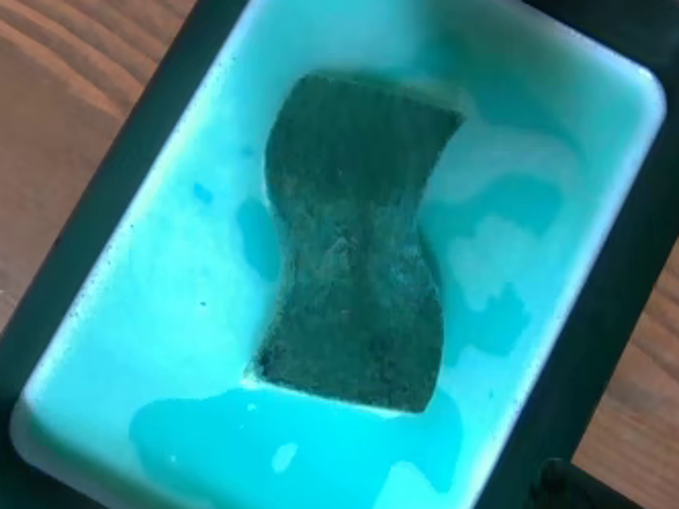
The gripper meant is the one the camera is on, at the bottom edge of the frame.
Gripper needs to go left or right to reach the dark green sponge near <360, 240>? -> right
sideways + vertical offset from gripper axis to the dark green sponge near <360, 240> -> 34mm to the right / 24mm down
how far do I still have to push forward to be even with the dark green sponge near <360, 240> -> 140mm
